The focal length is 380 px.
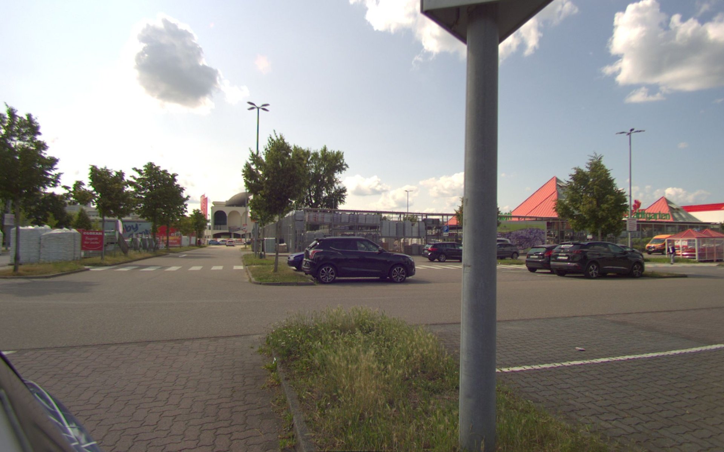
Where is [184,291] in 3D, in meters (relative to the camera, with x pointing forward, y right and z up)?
(10.59, -4.83, -1.83)

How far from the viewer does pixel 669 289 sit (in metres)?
12.4

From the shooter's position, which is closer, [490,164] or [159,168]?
[490,164]

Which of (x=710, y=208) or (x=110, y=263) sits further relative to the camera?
(x=710, y=208)

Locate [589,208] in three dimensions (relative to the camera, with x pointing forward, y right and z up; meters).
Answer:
(19.34, 12.00, 0.83)

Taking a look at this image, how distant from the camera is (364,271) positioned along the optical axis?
13006 millimetres

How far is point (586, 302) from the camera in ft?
31.1

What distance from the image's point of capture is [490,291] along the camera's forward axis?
11208 millimetres

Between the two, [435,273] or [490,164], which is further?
[435,273]

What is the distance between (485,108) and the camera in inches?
92.5

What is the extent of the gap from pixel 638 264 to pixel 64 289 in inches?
856

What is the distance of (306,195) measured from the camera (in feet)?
53.1

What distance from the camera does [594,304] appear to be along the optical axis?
9.07 meters

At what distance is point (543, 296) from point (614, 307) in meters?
1.78

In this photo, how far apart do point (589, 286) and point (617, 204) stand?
8.38 m

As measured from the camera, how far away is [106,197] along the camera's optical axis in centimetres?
2064

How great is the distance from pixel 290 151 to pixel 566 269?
42.3ft

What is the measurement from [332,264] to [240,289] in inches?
122

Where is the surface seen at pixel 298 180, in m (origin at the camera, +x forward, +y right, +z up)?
(15.62, -2.38, 1.80)

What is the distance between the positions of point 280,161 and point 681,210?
287ft

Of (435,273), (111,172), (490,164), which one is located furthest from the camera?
(111,172)

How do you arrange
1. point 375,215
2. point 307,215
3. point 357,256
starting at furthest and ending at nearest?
point 375,215
point 307,215
point 357,256

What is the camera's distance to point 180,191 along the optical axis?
33.8 metres
